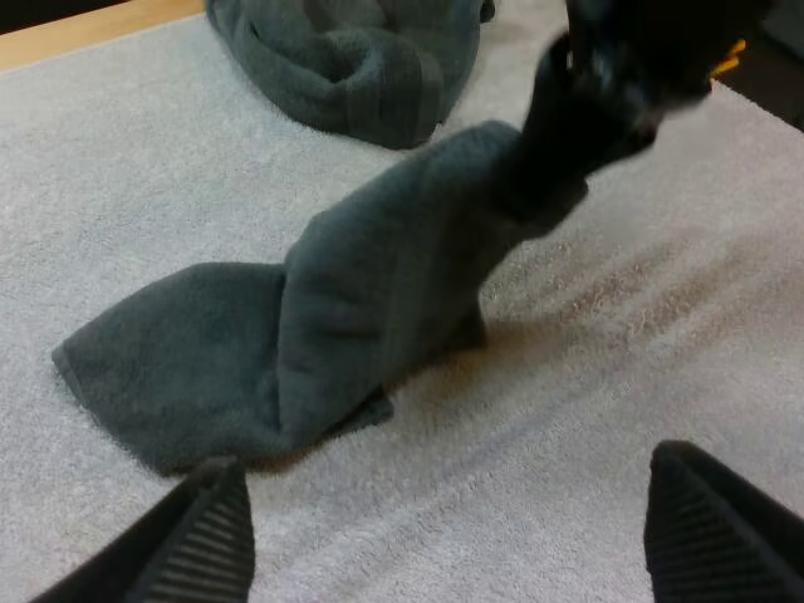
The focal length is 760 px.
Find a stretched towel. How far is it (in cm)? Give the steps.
Position in the image: (246, 361)
Edges: (109, 429), (524, 225)
Size in pixels = √((524 − 109)² + (429 − 225)²) = 462 px
Real size ≈ 24.2 cm
Depth = focal length × real size ÷ size in pixels = 760 × 24.2 ÷ 462 = 39.8 cm
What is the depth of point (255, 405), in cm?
40.7
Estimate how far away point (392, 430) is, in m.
0.431
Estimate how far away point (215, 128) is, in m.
0.586
